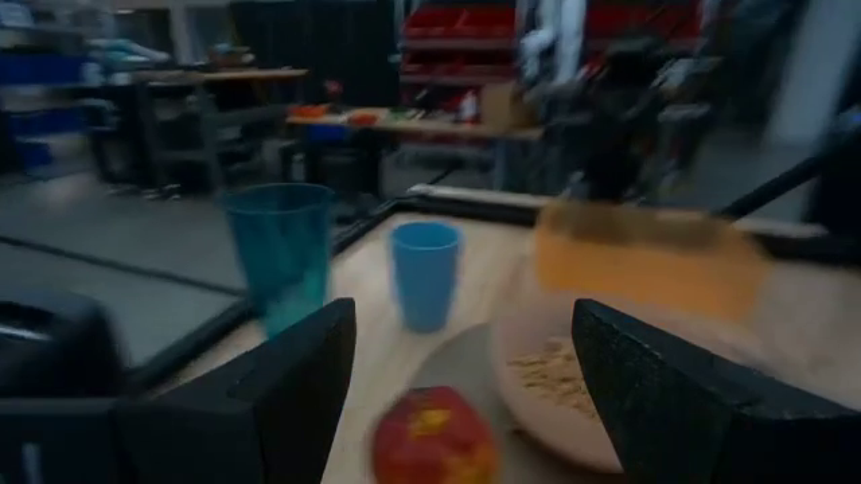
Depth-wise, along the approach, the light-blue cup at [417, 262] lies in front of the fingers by 290 millimeters.
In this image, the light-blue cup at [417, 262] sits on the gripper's left.
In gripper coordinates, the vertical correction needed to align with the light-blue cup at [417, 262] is 102 millimeters down.
